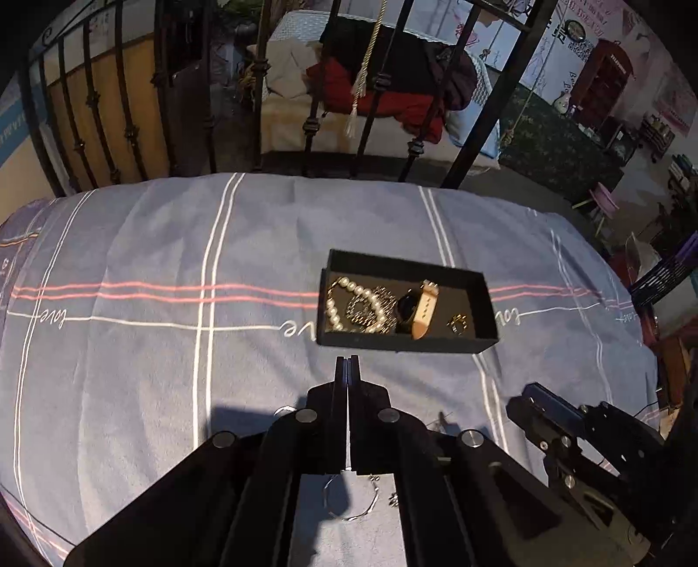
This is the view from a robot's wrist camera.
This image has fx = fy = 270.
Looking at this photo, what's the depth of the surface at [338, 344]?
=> around 26.2 cm
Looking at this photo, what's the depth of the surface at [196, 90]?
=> around 70.8 cm
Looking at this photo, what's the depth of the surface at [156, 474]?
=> around 15.0 cm
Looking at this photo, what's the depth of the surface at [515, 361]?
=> around 29.3 cm
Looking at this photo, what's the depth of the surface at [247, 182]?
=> around 35.4 cm
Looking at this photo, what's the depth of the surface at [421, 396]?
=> around 25.6 cm
